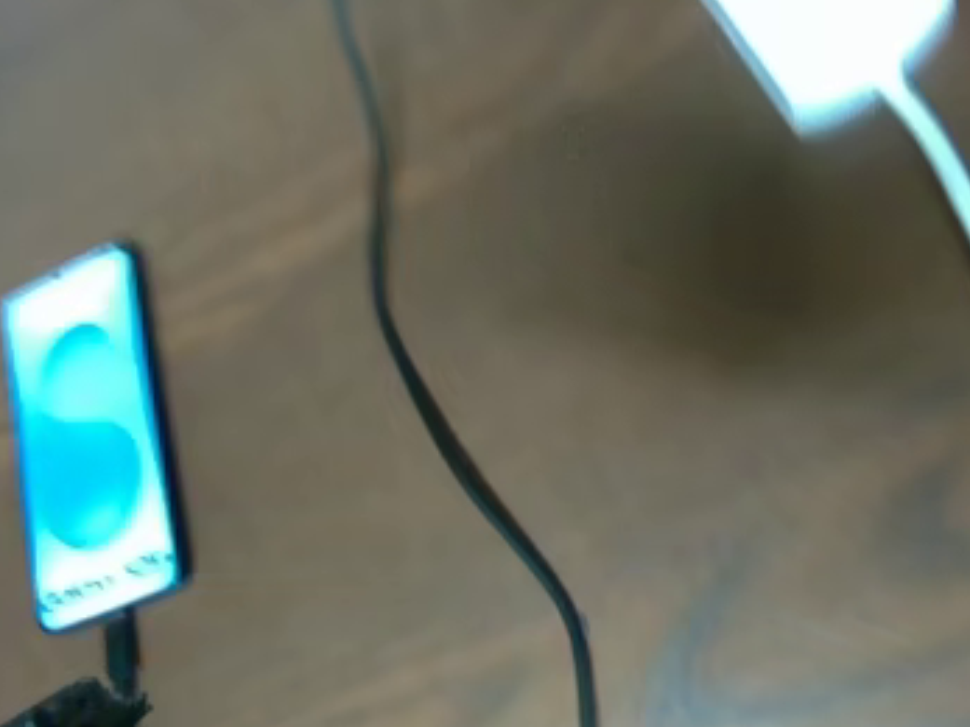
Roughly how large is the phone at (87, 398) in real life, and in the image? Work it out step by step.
Actual size ≈ 15.7 cm
Opposite edges: (72, 263), (113, 613)
Size in the image = sqrt((113 - 72)^2 + (613 - 263)^2) = 352 px
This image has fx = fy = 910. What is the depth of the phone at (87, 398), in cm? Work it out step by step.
Depth = focal length * actual size / size in the image = 910 * 15.7 / 352 = 40.6 cm
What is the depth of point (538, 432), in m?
0.327
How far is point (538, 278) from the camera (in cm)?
34.0
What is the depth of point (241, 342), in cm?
37.7
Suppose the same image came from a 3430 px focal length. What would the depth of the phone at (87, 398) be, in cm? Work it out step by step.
Depth = focal length * actual size / size in the image = 3430 * 15.7 / 352 = 153.0 cm
